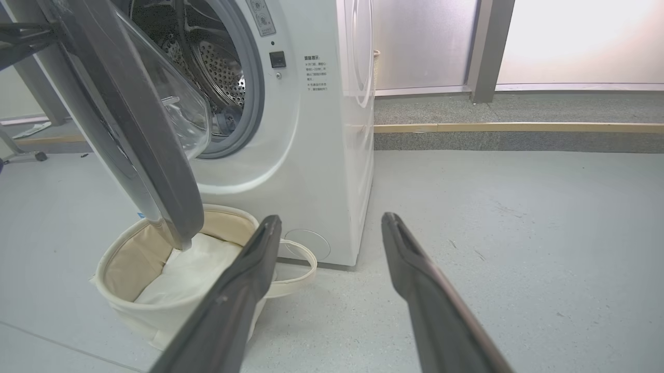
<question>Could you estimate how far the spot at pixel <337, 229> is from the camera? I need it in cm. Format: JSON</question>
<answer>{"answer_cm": 54.5}</answer>
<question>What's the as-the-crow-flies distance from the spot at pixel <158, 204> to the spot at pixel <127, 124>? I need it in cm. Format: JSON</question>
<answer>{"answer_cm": 8.4}</answer>
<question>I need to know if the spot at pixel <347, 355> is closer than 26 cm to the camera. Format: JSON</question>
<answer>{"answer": false}</answer>
